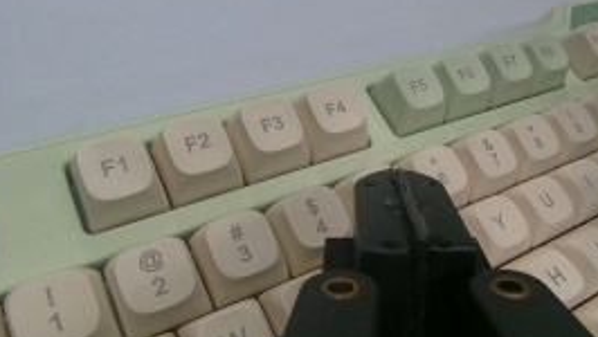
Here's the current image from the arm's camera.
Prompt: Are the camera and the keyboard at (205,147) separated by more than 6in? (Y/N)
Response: N

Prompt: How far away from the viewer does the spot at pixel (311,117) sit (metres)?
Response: 0.130m

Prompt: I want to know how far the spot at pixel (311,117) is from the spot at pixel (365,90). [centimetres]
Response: 2.7cm

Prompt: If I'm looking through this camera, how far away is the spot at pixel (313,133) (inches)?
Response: 5.1in

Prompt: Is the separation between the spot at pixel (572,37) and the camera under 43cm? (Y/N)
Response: Y

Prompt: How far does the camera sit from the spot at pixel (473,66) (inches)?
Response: 6.0in

